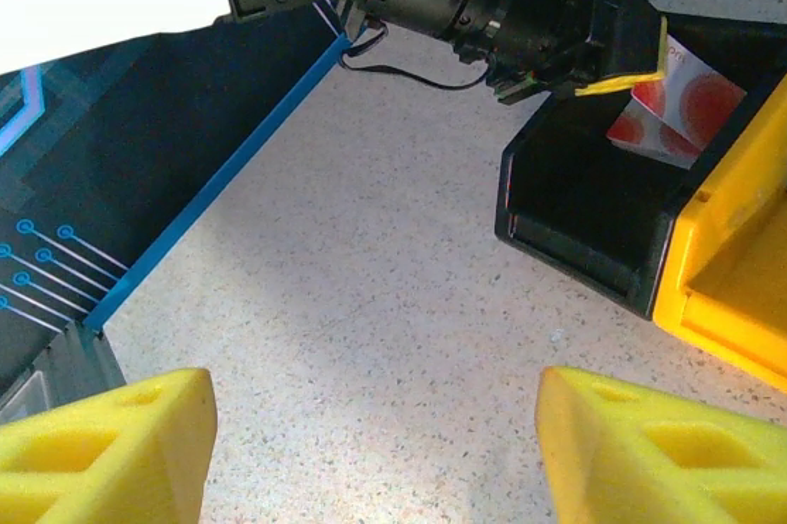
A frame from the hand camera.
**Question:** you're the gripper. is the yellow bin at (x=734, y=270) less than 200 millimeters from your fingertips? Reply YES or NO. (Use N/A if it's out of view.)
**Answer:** NO.

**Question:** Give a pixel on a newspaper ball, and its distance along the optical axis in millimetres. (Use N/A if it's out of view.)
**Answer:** N/A

